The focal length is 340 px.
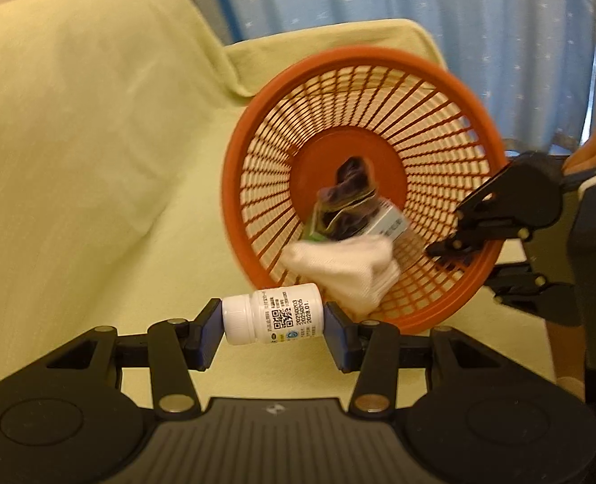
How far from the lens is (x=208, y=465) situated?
0.148 feet

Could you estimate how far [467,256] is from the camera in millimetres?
231

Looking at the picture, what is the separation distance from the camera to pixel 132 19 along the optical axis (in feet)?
1.533

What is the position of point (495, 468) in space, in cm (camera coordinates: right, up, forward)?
(3.4, -3.9, 3.9)

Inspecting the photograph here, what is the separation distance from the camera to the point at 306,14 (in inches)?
30.16

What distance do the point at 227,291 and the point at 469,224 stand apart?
285mm

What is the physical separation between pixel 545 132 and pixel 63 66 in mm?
1333

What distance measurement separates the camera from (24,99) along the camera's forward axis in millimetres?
275

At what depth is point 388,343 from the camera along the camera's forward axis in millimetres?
90

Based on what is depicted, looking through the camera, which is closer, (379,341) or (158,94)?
(379,341)

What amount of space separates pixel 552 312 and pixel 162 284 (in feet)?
1.430

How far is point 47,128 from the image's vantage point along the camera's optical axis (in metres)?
0.312

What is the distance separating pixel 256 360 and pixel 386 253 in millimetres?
182

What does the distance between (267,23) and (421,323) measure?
2.910ft

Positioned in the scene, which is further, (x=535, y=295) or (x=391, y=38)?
(x=391, y=38)

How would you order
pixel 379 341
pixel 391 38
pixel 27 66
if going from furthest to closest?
pixel 391 38 → pixel 27 66 → pixel 379 341

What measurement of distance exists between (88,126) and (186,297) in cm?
27.3

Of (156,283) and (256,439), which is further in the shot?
(156,283)

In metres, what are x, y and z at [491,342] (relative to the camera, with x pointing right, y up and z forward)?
(0.198, -0.104, 0.289)

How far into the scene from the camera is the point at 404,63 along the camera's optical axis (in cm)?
20.1

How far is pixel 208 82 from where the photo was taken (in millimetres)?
730

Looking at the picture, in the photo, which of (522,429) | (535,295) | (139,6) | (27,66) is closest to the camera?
(522,429)

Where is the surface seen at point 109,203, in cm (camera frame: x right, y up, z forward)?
(-26.4, 5.2, 41.5)
